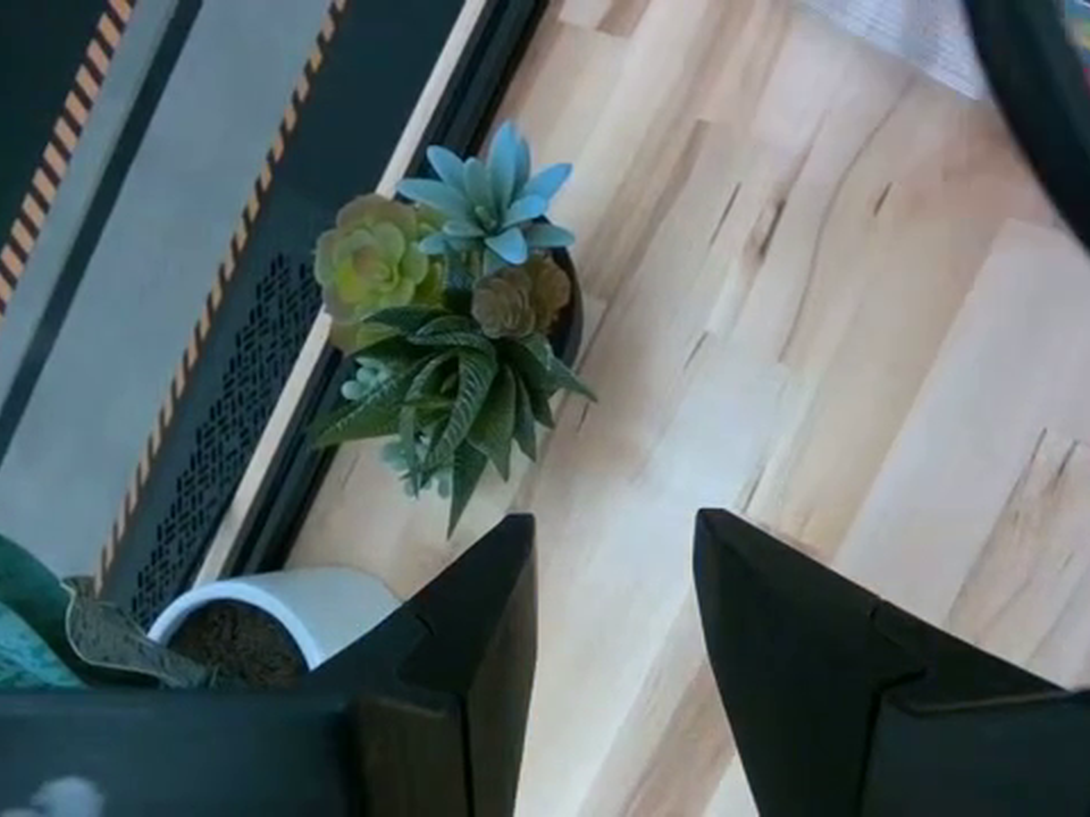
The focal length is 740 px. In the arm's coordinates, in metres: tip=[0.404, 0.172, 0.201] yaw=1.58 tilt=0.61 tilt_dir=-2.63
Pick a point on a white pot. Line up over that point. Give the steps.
White pot: at (328, 602)
Going straight down, the gripper lands at: (735, 548)
Error right in the image ≈ -0.163 m
Error up in the image ≈ -0.021 m
Image right, in the arm's axes = (cos(yaw), sin(yaw)) = (cos(1.58), sin(1.58)) = (-0.009, 1.000)
Image up, in the arm's axes = (-sin(yaw), cos(yaw)) = (-1.000, -0.009)
Move = error right × image right + error up × image up = -0.163 × (-0.009, 1.000) + (-0.021) × (-1.000, -0.009) = (0.022, -0.163) m
Target = tip + move = (0.404, 0.172) + (0.022, -0.163) = (0.426, 0.009) m
Distance to move = √(0.022² + (-0.163)²) = 0.164 m
Lined up already (within 0.02 m)? 0.164 ≥ 0.02, so no
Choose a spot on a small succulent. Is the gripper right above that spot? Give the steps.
Small succulent: at (489, 200)
Going straight down, the gripper lands at: (735, 548)
Error right in the image ≈ -0.069 m
Error up in the image ≈ 0.119 m
Image right, in the arm's axes = (cos(yaw), sin(yaw)) = (cos(1.58), sin(1.58)) = (-0.009, 1.000)
Image up, in the arm's axes = (-sin(yaw), cos(yaw)) = (-1.000, -0.009)
Move = error right × image right + error up × image up = -0.069 × (-0.009, 1.000) + 0.119 × (-1.000, -0.009) = (-0.118, -0.070) m
Target = tip + move = (0.404, 0.172) + (-0.118, -0.070) = (0.286, 0.102) m
Distance to move = √((-0.118)² + (-0.070)²) = 0.137 m
Lined up (within 0.02 m)? 0.137 ≥ 0.02, so no
